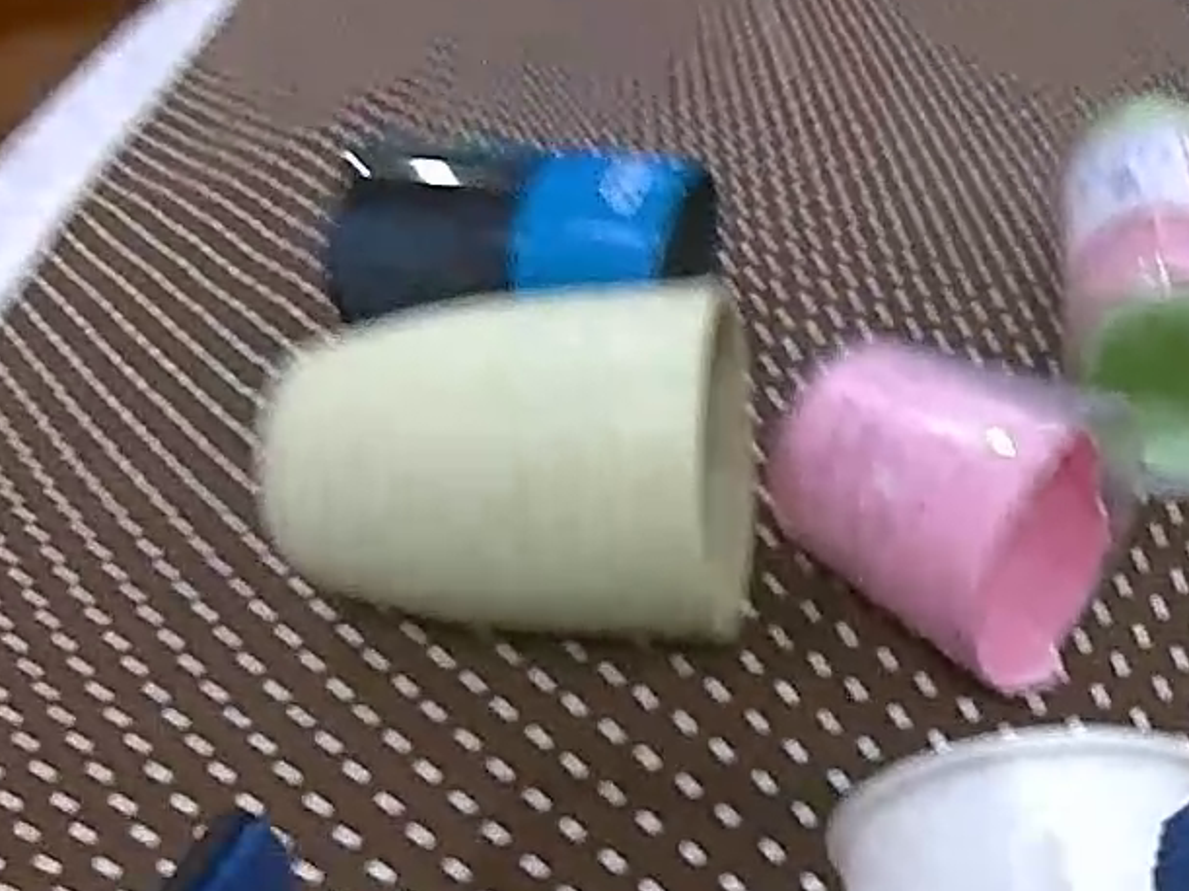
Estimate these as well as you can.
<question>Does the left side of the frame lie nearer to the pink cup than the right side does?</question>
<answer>no</answer>
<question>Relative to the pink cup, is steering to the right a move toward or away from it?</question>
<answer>toward</answer>
